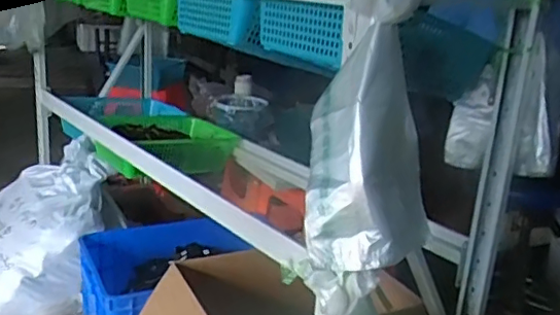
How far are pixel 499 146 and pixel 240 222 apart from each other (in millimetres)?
502

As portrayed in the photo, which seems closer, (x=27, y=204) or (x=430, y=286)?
(x=430, y=286)

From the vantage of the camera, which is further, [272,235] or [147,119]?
[147,119]

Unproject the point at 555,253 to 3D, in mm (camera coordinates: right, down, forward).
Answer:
(994, 347, 2134)

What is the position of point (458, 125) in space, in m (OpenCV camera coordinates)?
(0.349, -0.063, 1.156)

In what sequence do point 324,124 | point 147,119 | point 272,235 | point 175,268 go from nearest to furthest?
point 324,124 → point 272,235 → point 175,268 → point 147,119

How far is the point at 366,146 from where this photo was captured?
737 millimetres

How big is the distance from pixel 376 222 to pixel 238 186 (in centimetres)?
169.2

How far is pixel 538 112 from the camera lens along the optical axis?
3.432 ft

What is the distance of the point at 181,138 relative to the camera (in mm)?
1736

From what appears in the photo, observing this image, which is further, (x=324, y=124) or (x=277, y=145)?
(x=277, y=145)

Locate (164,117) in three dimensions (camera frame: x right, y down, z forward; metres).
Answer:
(-0.412, -0.141, 2.105)

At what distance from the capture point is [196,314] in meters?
1.074

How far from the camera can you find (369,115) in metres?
0.751

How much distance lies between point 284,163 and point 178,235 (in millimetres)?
383

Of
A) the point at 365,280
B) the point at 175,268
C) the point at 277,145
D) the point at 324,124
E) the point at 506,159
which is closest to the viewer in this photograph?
the point at 324,124

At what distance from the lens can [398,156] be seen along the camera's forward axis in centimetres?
81.8

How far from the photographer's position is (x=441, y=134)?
1184 millimetres

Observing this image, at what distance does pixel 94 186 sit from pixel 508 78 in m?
1.196

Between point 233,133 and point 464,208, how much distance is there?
0.874 metres

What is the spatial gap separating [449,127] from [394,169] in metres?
0.414

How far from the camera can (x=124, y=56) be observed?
7.494ft

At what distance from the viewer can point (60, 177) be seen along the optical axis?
179.6 cm
